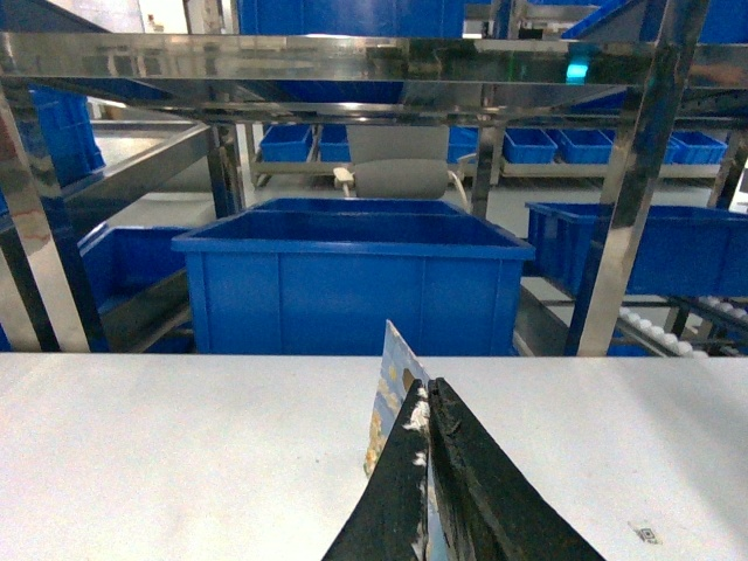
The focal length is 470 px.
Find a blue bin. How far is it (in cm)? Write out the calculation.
Location: (286, 283)
Edge pixels: (189, 281), (520, 286)
Span in the image = sqrt((520 - 189)^2 + (286 - 281)^2) = 331 px
True span ≈ 43.4 cm
Depth = focal length * true span / span in the image = 470 * 43.4 / 331 = 61.6 cm
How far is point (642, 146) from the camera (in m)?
0.464
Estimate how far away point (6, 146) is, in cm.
46.7
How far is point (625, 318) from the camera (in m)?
0.888
